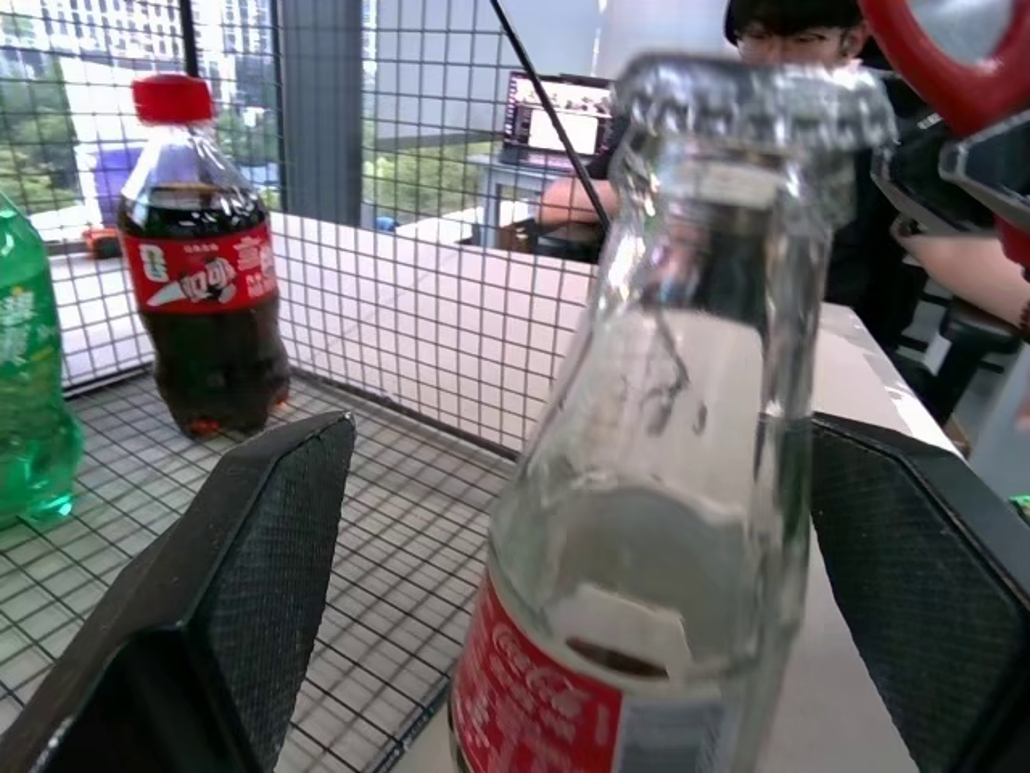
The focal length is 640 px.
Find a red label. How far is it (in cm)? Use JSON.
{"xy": [213, 274], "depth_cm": 27.0}
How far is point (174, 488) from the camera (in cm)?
26.6
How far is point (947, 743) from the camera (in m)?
0.06
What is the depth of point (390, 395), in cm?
34.9
